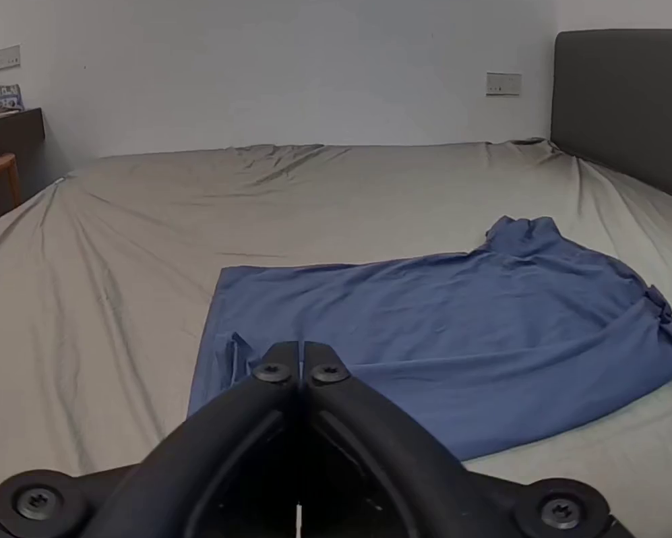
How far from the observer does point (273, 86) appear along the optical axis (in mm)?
1309

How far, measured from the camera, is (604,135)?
114.1 cm

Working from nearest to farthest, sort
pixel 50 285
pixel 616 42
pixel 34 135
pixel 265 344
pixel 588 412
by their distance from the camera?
1. pixel 588 412
2. pixel 265 344
3. pixel 50 285
4. pixel 616 42
5. pixel 34 135

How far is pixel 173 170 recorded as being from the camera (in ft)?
3.810

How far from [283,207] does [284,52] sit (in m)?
0.742

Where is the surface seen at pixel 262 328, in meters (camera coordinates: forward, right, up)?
(0.513, -0.097, -0.083)

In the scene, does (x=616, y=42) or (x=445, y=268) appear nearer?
(x=445, y=268)

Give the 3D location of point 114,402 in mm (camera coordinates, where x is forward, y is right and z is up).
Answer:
(374, -238, -162)

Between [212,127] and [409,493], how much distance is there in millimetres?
1506

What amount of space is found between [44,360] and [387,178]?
37.22 inches

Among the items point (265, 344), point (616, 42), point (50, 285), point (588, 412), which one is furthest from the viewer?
point (616, 42)

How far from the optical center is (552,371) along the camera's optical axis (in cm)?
42.4

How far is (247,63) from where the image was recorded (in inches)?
49.24

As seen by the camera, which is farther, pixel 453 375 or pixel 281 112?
pixel 281 112

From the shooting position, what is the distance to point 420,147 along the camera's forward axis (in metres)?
1.445

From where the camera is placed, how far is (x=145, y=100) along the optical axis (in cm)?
127.0

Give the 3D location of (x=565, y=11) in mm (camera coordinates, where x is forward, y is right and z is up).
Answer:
(1200, 1029, 1022)

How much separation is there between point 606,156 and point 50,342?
1.635 metres

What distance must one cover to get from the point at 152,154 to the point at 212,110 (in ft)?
0.995

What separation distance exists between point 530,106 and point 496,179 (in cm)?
69.5

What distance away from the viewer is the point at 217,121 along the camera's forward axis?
134.9 cm

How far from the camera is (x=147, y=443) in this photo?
33.6cm
